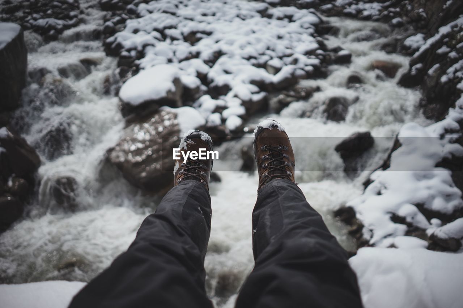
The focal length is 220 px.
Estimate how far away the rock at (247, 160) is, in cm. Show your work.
Endpoints: (248, 145), (247, 172)
True size ≈ 30.9 cm
Size in pixels = √((248 - 247)² + (172 - 145)²) = 27 px
Depth = focal length · true size / size in pixels = 220 · 30.9 / 27 = 251.8 cm
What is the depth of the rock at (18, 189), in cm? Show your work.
Endpoints: (20, 177), (20, 199)
True size ≈ 21.3 cm
Size in pixels = 199 - 177 = 22 px
Depth = focal length · true size / size in pixels = 220 · 21.3 / 22 = 213.0 cm
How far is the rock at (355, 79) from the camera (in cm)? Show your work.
Endpoints: (346, 82), (362, 80)
True size ≈ 24.5 cm
Size in pixels = √((362 - 346)² + (82 - 80)²) = 16 px
Depth = focal length · true size / size in pixels = 220 · 24.5 / 16 = 336.9 cm
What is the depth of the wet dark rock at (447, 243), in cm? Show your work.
Endpoints: (429, 242), (462, 245)
True size ≈ 19.0 cm
Size in pixels = √((462 - 429)² + (245 - 242)²) = 33 px
Depth = focal length · true size / size in pixels = 220 · 19.0 / 33 = 126.7 cm
